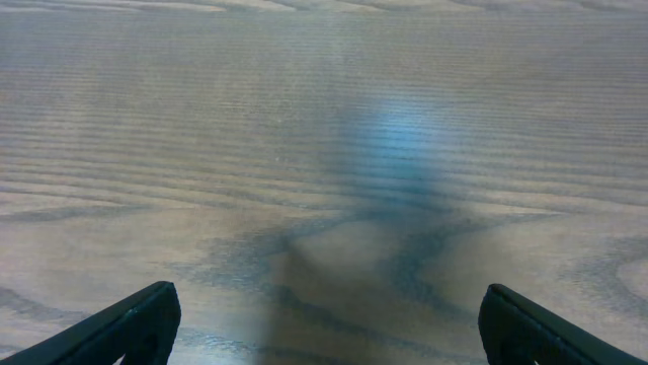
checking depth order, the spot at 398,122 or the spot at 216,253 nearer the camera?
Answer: spot at 216,253
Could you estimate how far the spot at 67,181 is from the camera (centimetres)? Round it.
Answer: 21
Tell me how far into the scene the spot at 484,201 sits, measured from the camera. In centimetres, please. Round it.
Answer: 20
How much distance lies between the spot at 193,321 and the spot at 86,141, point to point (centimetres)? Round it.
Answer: 15
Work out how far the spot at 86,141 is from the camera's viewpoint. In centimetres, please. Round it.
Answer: 23
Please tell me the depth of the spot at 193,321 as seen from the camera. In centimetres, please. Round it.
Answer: 18
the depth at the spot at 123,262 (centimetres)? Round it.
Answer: 19
